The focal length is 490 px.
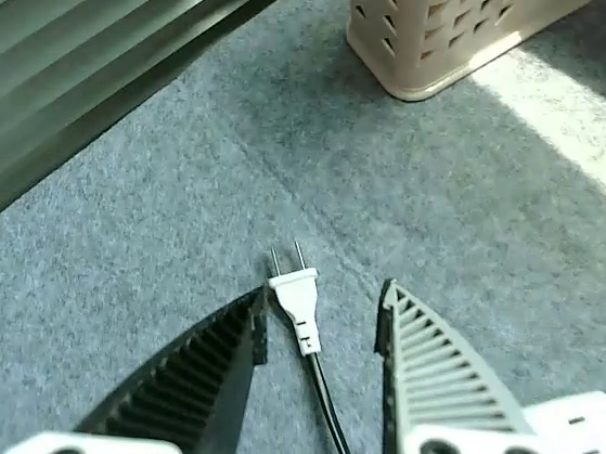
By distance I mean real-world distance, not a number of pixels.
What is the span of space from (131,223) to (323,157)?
0.11 metres

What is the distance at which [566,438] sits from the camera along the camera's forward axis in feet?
0.65

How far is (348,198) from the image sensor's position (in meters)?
0.26

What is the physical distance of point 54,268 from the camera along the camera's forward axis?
0.25m

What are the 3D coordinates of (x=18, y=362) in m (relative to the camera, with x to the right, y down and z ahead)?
(-0.139, 0.066, 0.238)

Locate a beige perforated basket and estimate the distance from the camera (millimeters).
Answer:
[468,22], 245 millimeters

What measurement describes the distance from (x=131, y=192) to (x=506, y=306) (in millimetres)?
200

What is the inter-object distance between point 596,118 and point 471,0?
9.7cm

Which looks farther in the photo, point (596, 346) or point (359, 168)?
point (359, 168)

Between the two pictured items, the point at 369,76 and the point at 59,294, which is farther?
the point at 369,76

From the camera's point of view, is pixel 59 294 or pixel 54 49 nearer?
pixel 59 294

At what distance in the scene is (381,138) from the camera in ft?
0.88

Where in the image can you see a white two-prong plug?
[297, 297]

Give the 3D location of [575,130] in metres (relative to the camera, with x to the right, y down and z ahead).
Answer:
(0.144, -0.051, 0.262)

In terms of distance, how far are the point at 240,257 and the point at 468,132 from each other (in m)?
0.14

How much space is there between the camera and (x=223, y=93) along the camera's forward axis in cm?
28.2

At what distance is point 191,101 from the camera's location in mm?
282

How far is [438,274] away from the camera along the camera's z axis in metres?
0.24

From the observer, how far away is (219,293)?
0.24 meters
